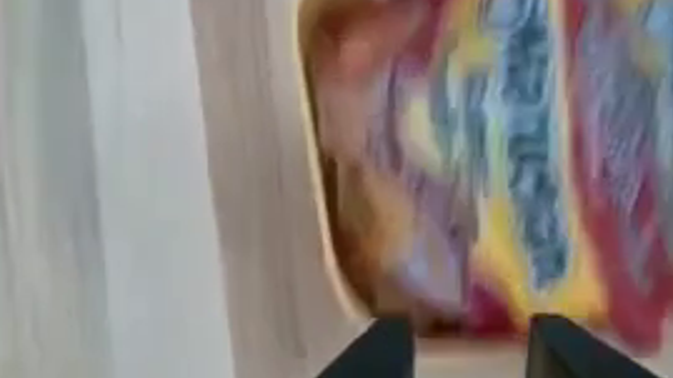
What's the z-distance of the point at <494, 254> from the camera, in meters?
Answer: 0.224 meters
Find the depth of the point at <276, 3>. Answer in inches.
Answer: 14.1 inches
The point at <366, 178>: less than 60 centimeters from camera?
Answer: yes
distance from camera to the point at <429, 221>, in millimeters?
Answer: 235 millimeters
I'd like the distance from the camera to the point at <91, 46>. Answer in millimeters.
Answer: 343 millimeters
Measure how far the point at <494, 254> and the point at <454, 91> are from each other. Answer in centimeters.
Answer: 5.0 centimeters
